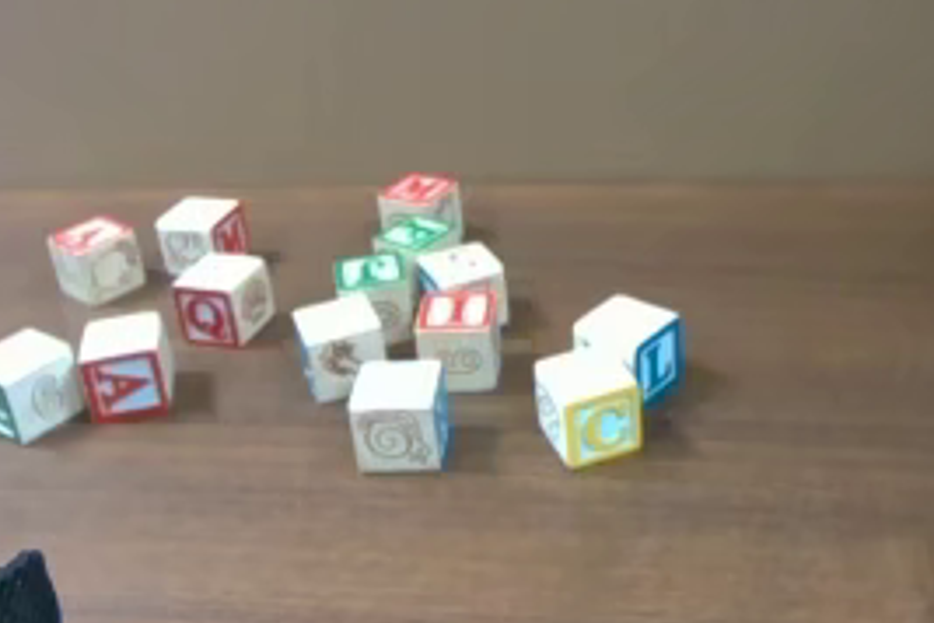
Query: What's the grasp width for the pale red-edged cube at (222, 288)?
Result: 4.1 cm.
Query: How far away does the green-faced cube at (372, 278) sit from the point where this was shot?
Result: 48.4 cm.
